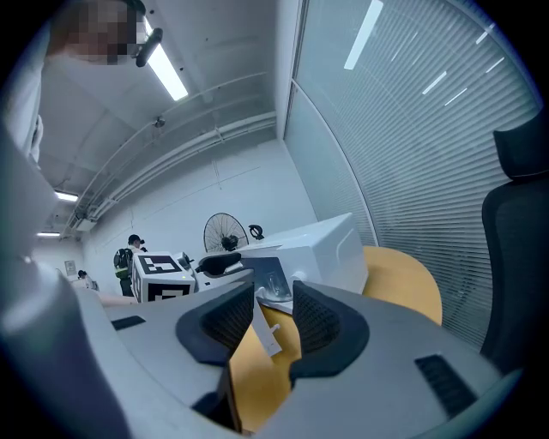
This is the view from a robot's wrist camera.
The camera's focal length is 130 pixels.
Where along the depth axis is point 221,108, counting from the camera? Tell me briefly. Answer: It's about 1.85 metres away.
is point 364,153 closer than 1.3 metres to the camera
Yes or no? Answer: yes
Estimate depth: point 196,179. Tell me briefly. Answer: Maybe 2.31 metres.
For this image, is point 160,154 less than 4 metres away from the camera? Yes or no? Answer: yes
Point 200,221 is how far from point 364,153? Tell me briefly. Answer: They're about 2.49 metres apart.
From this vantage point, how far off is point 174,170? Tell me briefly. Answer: About 2.35 metres from the camera.
